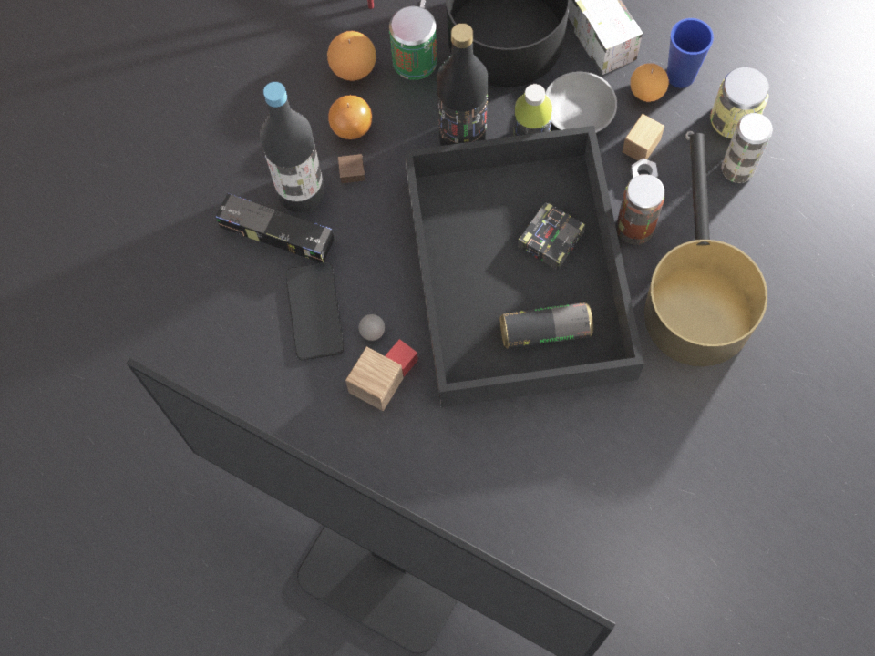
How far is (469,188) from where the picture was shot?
2.030m

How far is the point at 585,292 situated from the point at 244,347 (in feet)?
1.746

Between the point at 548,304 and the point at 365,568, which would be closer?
the point at 365,568

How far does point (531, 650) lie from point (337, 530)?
0.327 m

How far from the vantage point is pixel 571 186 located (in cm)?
202.7

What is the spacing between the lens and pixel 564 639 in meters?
1.511

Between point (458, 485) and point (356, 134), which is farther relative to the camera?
point (356, 134)

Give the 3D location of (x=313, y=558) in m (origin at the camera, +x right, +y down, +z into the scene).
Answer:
(-0.178, 0.330, 1.814)

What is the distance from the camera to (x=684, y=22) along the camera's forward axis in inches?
79.02

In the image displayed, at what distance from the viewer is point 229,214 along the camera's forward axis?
1981 mm

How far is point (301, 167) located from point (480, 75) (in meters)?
0.300

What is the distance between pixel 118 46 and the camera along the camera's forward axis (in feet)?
7.039

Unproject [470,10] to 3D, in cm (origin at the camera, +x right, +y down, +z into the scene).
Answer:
(5.6, -53.9, 215.0)

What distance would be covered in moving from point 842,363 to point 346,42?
3.043 feet

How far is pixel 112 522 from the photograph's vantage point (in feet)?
6.067

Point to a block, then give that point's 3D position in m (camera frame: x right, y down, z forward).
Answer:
(375,378), at (-0.092, 0.074, 1.857)

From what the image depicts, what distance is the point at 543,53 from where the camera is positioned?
203.4 centimetres

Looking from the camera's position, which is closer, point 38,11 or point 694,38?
point 694,38

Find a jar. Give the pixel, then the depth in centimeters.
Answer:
(640, 209), 187.6 centimeters
